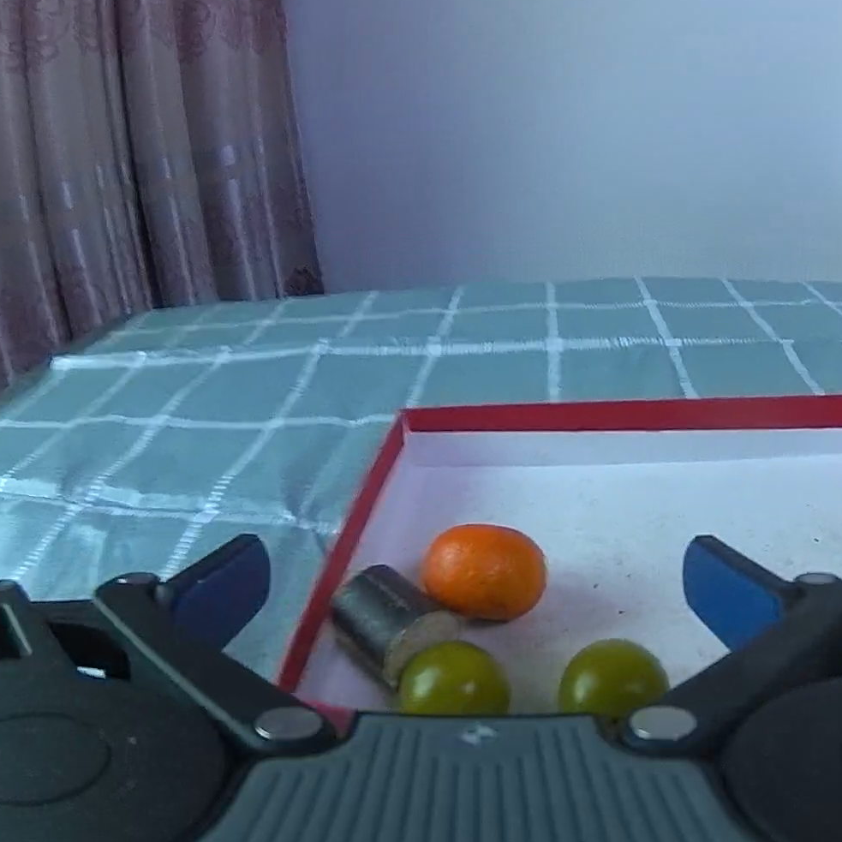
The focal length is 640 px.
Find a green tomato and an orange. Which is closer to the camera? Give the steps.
Green tomato: at (450, 680), depth ≈ 17.3 cm
Orange: at (487, 571), depth ≈ 21.1 cm
Depths: 17.3 < 21.1
Answer: green tomato
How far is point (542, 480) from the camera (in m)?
0.310
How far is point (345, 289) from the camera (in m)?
1.328
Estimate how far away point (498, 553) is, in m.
0.214
